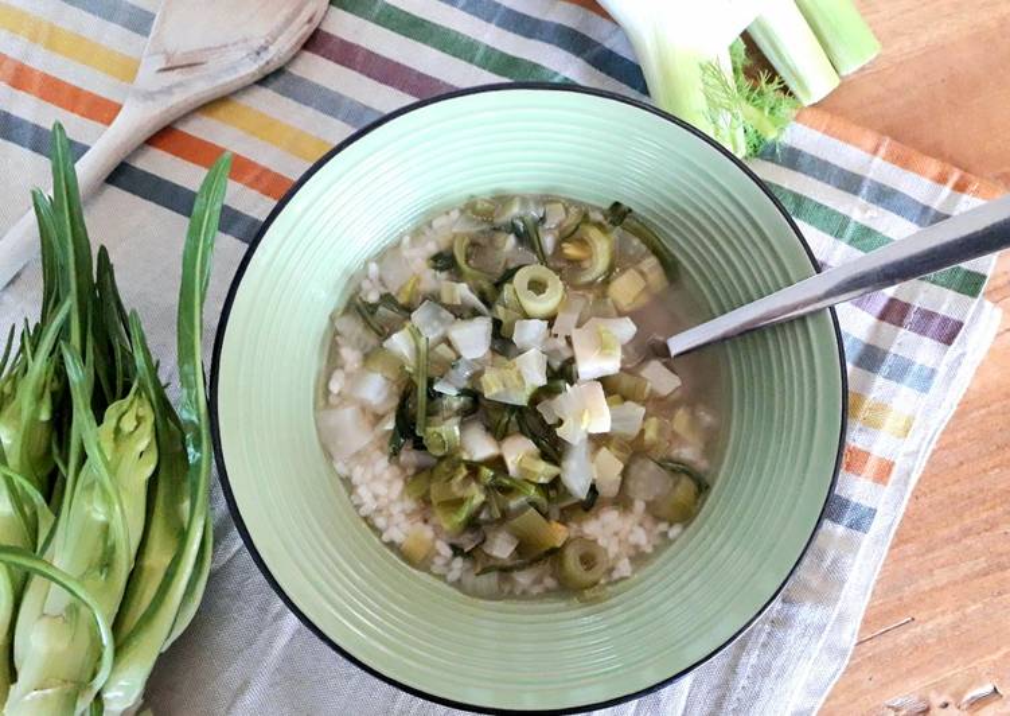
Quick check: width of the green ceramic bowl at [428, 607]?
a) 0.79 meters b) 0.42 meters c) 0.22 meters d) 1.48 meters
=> c
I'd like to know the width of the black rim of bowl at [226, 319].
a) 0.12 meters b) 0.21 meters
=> b
